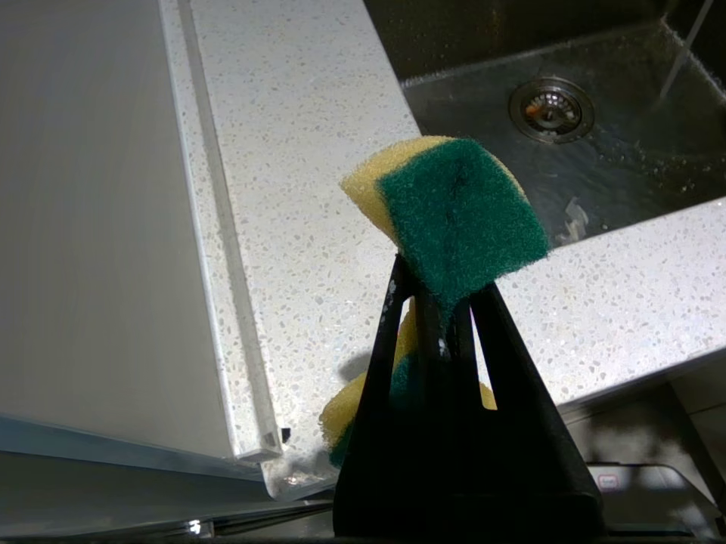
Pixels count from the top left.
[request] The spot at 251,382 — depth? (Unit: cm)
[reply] 24.6 cm.
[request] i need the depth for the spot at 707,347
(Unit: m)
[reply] 0.246 m.
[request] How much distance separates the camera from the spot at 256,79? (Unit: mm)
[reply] 337 mm.
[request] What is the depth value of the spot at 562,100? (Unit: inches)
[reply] 22.8 in.
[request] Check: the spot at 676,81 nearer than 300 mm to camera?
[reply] No.
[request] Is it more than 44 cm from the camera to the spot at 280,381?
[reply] No.
